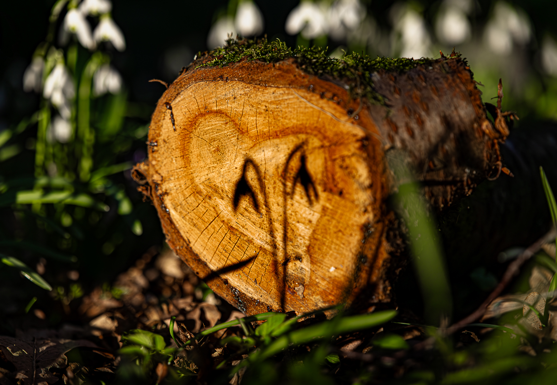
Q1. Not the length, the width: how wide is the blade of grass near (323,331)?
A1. 0.7 centimeters

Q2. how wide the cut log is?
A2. 14.8 centimeters

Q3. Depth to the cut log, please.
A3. 22.4 centimeters

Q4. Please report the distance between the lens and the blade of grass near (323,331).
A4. 19.0 centimeters

